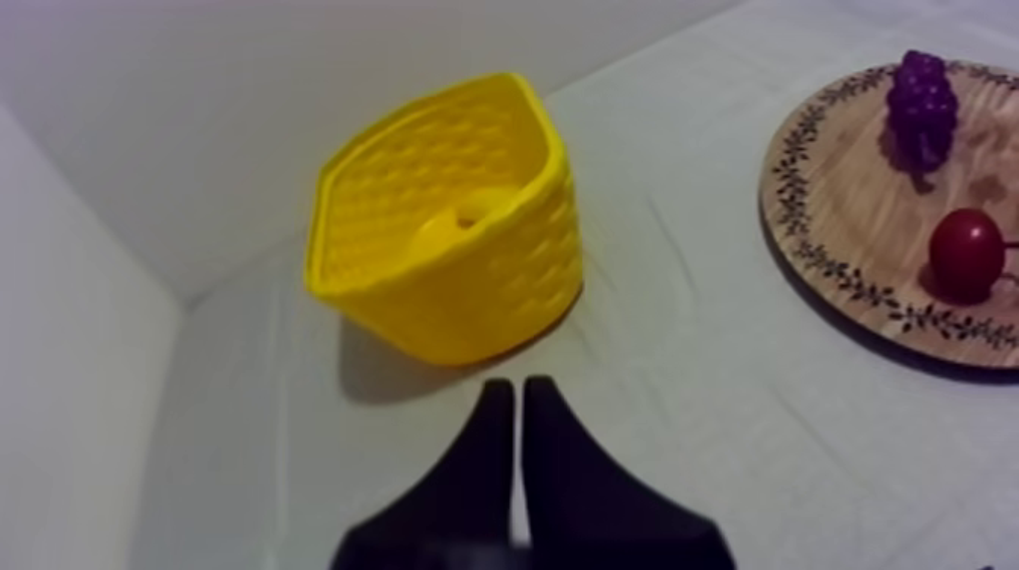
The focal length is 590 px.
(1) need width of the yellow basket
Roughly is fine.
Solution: 185 mm
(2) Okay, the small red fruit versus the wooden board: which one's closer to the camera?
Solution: the small red fruit
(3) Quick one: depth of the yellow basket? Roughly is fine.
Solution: 350 mm
